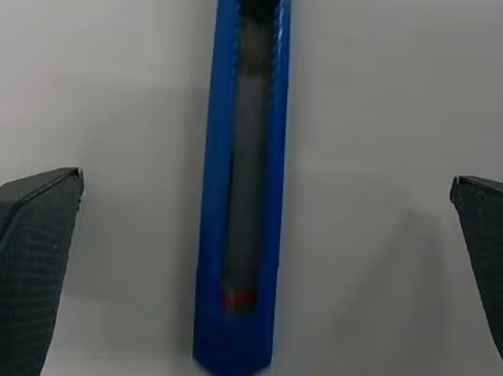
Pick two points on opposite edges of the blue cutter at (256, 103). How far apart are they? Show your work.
Actual size ≈ 1.5 cm
Edge pixels: (209, 100), (286, 105)
Size in the image = √((286 - 209)² + (105 - 100)²) = 77 px
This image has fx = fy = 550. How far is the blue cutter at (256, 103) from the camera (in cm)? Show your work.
Distance = focal length × actual size / size in the image = 550 × 1.5 / 77 = 10.7 cm
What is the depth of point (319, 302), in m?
0.108
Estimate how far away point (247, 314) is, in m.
0.101
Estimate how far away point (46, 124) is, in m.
0.115
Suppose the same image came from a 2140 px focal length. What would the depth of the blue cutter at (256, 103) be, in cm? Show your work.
Distance = focal length × actual size / size in the image = 2140 × 1.5 / 77 = 41.7 cm
